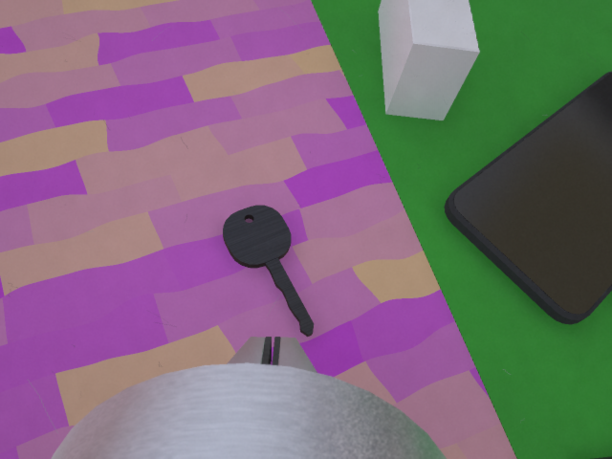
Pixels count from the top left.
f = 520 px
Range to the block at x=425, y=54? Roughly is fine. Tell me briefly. Depth: 23 cm.
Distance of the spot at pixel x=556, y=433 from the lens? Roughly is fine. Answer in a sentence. It's about 19 cm away.
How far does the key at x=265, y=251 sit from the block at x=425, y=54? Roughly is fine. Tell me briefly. roughly 11 cm
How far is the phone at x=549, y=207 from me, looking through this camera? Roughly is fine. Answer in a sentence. The depth is 24 cm.
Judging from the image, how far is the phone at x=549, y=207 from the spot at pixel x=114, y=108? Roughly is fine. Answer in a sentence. It's about 20 cm.
